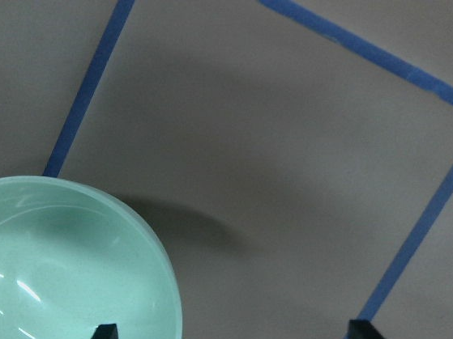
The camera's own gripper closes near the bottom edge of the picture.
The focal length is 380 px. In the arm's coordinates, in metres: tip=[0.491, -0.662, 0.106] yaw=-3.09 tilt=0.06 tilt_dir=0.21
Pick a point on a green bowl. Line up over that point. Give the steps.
Green bowl: pixel (47, 259)
Where the gripper would land: (229, 263)
Offset right in the picture ≈ -0.121 m
Offset up in the picture ≈ 0.006 m
Picture right, in the arm's axes = (cos(yaw), sin(yaw)) = (cos(-3.09), sin(-3.09)) = (-0.999, -0.052)
Picture up, in the arm's axes = (-sin(yaw), cos(yaw)) = (0.052, -0.999)
Move = offset right · picture right + offset up · picture up = -0.121 · (-0.999, -0.052) + 0.006 · (0.052, -0.999) = (0.121, 0.000) m
New position = tip + move = (0.491, -0.662) + (0.121, 0.000) = (0.612, -0.662) m
Length of the move = √(0.121² + 0.000²) = 0.121 m
Already lined up (within 0.02 m)? 0.121 ≥ 0.02, so no
